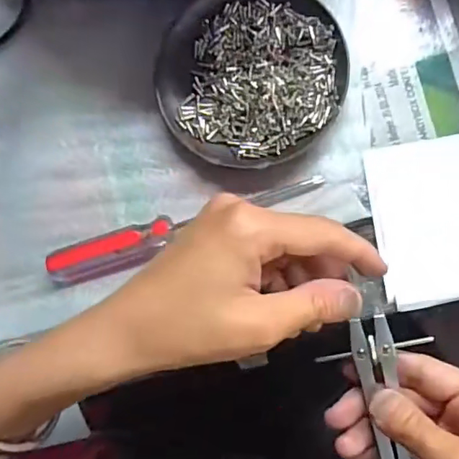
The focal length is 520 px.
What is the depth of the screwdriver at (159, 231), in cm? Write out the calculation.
Edges: (47, 274), (325, 182)
True size across the line of sight: about 18.1 cm
Size in pixels = sqrt((325 - 47)^2 + (274 - 182)^2) = 293 px
Depth = focal length * true size / size in pixels = 520 * 18.1 / 293 = 32.1 cm
